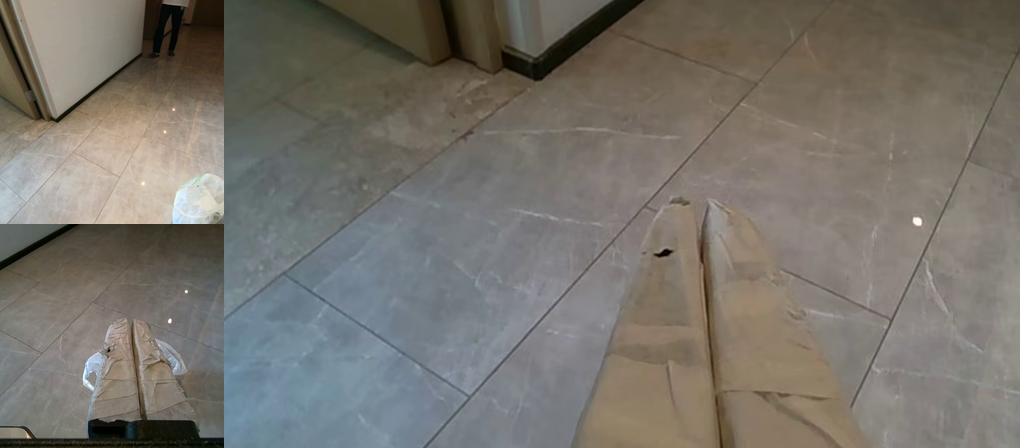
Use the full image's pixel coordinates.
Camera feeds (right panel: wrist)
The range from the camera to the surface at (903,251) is 1000 mm.
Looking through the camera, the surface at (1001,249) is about 1004 mm away.
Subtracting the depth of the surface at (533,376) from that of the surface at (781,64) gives 516 mm.
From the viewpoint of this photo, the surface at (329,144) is 1187 mm away.
